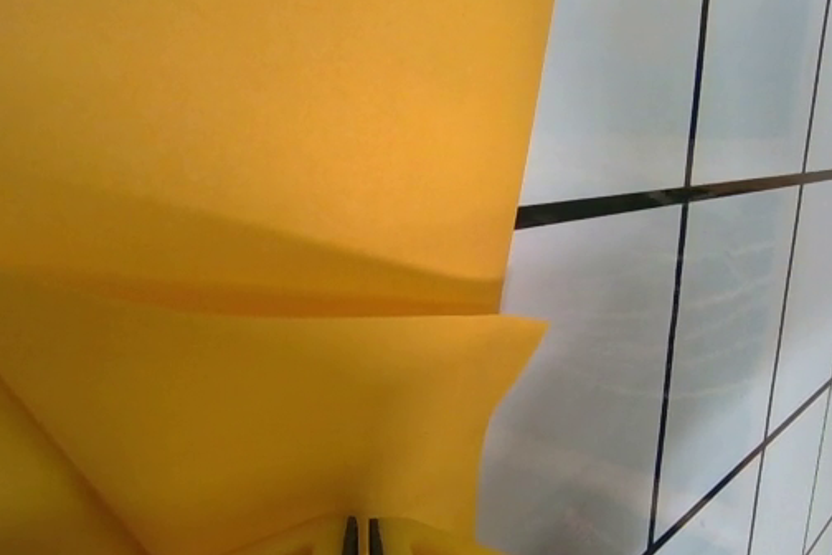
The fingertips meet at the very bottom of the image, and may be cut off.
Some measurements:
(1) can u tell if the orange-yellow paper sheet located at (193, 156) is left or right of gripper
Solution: left
